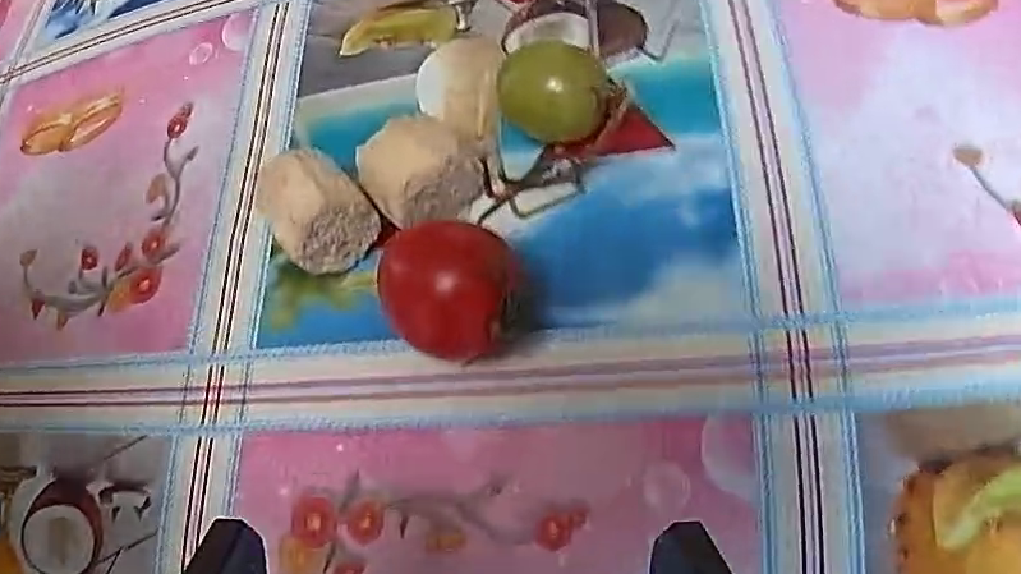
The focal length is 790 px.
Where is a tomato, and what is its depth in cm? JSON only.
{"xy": [450, 279], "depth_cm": 16.1}
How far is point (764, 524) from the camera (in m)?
0.150
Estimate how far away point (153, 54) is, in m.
0.262
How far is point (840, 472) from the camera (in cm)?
14.9
